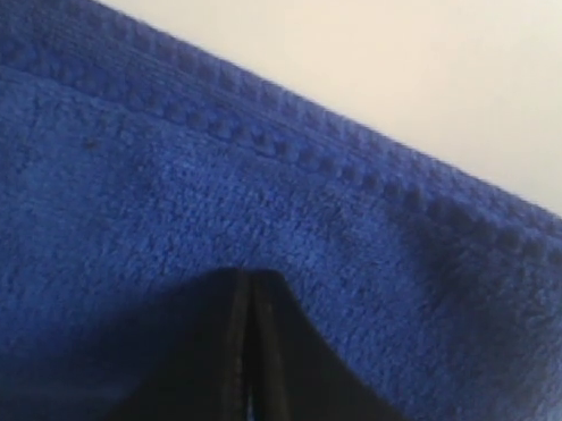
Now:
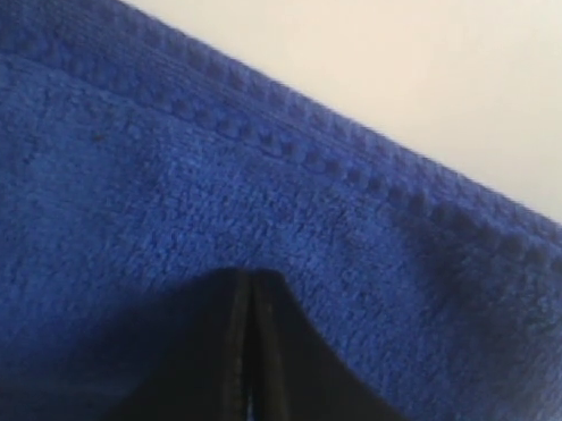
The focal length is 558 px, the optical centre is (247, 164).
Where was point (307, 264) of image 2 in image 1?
[305, 263]
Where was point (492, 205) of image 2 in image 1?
[487, 198]
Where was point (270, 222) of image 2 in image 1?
[267, 222]
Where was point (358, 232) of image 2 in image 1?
[354, 229]
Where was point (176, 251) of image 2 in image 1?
[173, 253]
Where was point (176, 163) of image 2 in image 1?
[170, 167]
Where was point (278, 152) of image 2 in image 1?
[272, 152]
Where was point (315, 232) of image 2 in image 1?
[311, 229]
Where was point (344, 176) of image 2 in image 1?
[338, 174]
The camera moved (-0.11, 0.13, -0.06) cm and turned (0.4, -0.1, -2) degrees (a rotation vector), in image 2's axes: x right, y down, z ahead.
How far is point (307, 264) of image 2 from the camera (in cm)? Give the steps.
In image 1: (305, 263)
Lens distortion: small
Corrected for the turn = (305, 263) rotated by (-0.4, 0.1, 2) degrees = (302, 269)
Disparity in x = 302 - 307 = -5 px, too small to triangulate
Estimated depth ~ 12.1 cm
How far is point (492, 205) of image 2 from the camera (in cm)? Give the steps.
In image 1: (487, 198)
Lens distortion: small
Corrected for the turn = (487, 198) rotated by (-0.4, 0.1, 2) degrees = (487, 210)
Disparity in x = 487 - 492 = -5 px, too small to triangulate
Estimated depth ~ 12.1 cm
